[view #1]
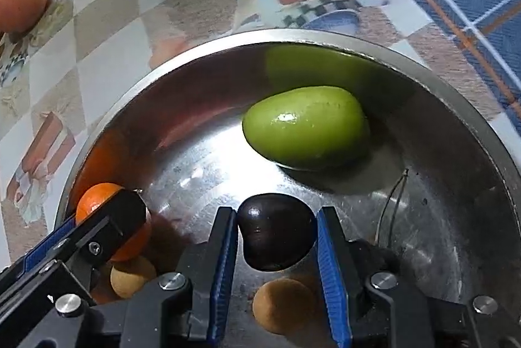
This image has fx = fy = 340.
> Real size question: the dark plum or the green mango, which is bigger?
The green mango.
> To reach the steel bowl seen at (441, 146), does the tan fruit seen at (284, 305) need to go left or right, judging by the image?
Right.
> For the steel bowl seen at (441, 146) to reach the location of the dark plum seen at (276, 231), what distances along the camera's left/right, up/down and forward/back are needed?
Left 3 in / down 1 in / back 1 in.
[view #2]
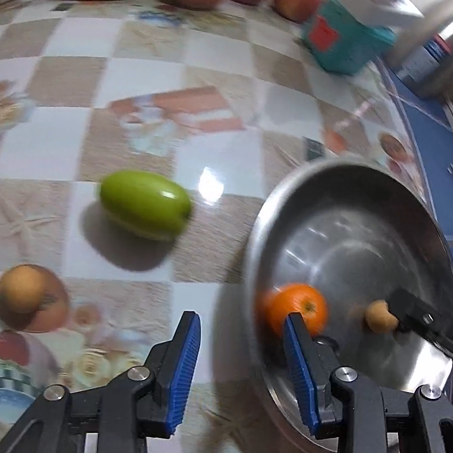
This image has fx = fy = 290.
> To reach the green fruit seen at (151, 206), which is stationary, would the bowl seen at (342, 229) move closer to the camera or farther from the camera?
Closer.
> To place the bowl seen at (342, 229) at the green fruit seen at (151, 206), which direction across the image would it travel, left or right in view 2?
Left.
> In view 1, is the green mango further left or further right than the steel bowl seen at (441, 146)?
Left.
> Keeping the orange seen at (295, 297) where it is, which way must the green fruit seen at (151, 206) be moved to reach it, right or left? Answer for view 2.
Right.
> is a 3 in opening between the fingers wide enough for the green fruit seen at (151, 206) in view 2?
Yep.
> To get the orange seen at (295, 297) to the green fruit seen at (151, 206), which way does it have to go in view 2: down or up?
Up.
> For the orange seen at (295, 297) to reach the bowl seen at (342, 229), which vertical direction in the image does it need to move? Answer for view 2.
Up.
